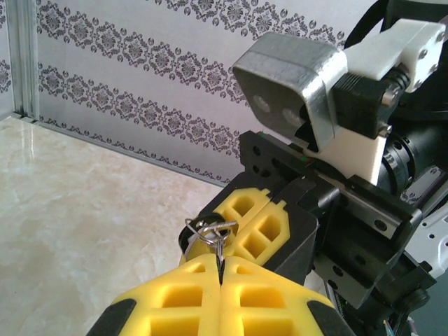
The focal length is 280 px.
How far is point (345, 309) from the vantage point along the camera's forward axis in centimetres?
43.7

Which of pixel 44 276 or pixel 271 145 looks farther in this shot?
pixel 44 276

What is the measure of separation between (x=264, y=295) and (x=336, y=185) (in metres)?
0.085

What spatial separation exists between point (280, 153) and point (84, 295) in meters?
0.326

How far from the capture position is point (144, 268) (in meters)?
0.403

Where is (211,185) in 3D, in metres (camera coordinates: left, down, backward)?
(0.017, 0.035, -0.623)

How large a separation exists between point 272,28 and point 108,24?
336 mm

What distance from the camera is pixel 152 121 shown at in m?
0.666

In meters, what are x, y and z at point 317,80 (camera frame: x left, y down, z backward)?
(-0.033, -0.030, -0.093)

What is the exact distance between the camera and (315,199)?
0.417ft

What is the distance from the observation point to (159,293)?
68 millimetres

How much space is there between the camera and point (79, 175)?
1.694 feet

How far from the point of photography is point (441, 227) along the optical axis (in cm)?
35.9

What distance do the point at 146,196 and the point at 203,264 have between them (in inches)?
18.32

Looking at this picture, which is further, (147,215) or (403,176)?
(147,215)

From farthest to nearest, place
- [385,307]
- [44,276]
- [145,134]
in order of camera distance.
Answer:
[145,134] > [385,307] > [44,276]

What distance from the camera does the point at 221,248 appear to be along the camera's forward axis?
0.395 ft

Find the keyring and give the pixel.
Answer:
(209, 230)
